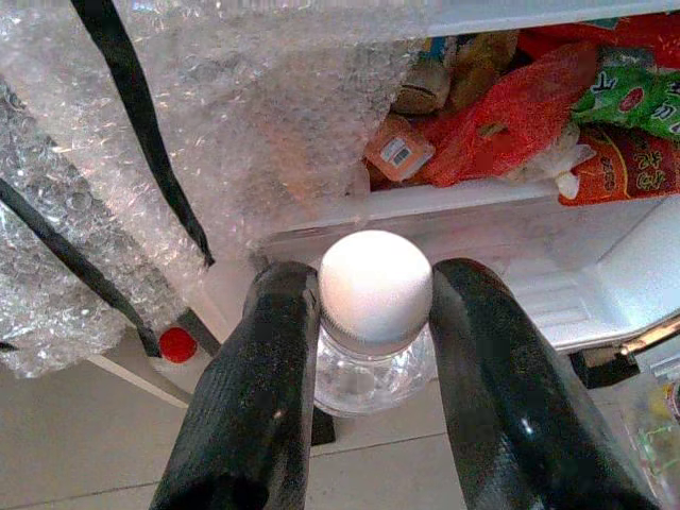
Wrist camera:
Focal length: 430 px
Q: Viewing this photo on a small screen that starts at the top and scrolls down, which of the white cap at [374, 273] or the bottle at [376, 351] comes into view first?
a) the white cap
b) the bottle
A: a
Q: Scanning this photo from bottom to top, which do you reach first, the white cap at [374, 273] or the bottle at [376, 351]?
a) the bottle
b) the white cap
A: a
